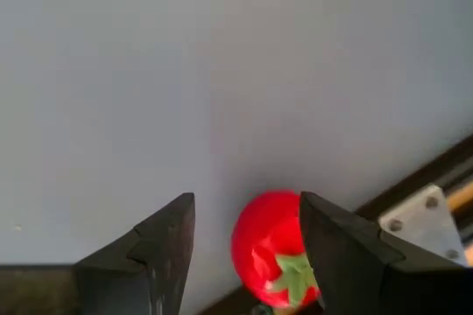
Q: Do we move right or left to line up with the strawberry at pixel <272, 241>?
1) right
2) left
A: 1) right
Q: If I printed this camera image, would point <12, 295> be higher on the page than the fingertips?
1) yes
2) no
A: 2) no
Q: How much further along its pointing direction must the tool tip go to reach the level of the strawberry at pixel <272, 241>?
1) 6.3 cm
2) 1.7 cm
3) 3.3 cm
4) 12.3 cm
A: 3) 3.3 cm
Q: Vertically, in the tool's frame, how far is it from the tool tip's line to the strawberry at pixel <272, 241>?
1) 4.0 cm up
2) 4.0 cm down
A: 2) 4.0 cm down
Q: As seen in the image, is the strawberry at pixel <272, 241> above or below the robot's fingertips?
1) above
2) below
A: 2) below
